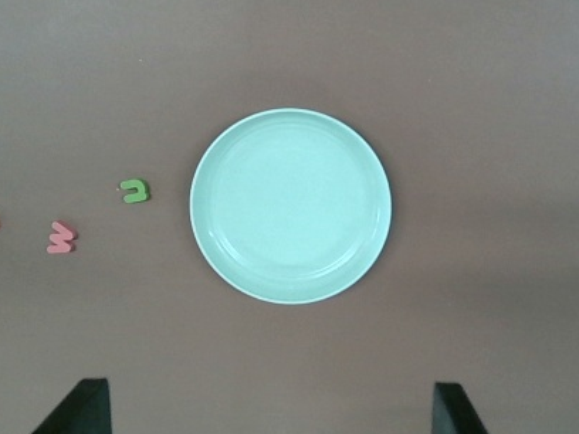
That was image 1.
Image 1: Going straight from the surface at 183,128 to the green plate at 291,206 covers 134 mm.
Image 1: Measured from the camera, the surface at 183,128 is 553 mm away.
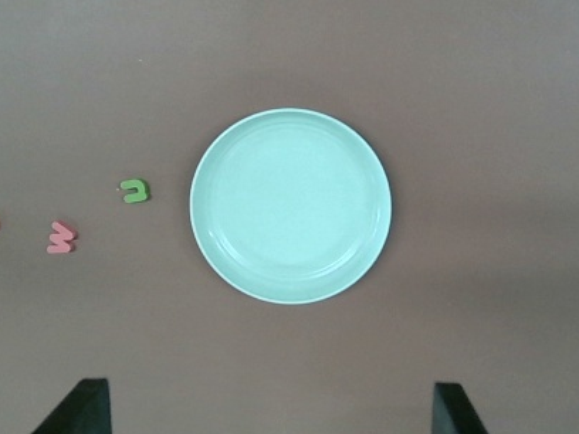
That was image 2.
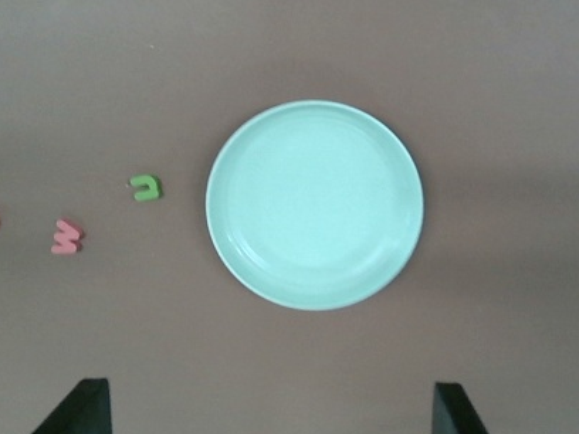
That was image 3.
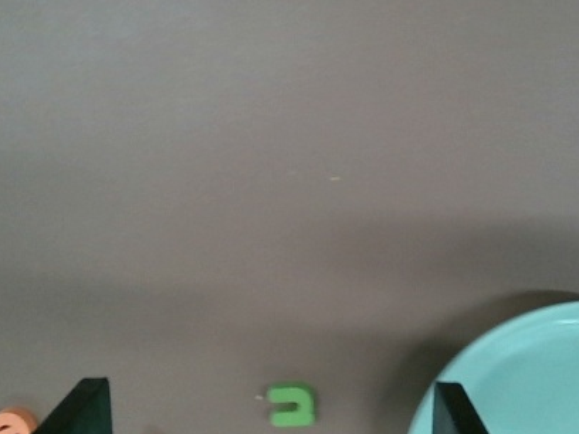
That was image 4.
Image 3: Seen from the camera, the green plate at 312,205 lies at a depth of 521 mm.
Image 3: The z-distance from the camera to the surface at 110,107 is 512 mm.
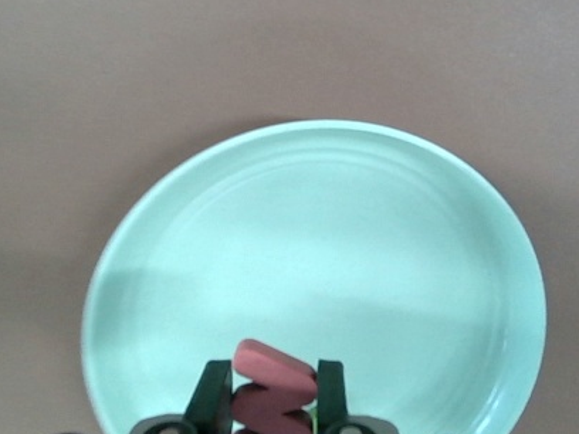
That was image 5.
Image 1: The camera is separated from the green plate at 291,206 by 560 mm.
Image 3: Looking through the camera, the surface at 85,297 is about 570 mm away.
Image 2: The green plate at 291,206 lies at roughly 560 mm from the camera.
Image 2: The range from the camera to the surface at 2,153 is 572 mm.
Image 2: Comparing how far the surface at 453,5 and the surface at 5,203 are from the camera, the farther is the surface at 5,203.
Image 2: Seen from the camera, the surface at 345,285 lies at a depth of 561 mm.
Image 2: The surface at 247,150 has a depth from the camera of 548 mm.
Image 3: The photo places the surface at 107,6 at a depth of 485 mm.
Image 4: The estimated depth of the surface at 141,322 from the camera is 322 mm.
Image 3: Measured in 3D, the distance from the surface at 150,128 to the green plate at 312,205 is 167 mm.
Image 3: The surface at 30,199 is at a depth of 542 mm.
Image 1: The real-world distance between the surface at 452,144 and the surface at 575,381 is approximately 300 mm.
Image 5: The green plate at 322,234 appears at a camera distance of 241 mm.
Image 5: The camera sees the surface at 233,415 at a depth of 152 mm.
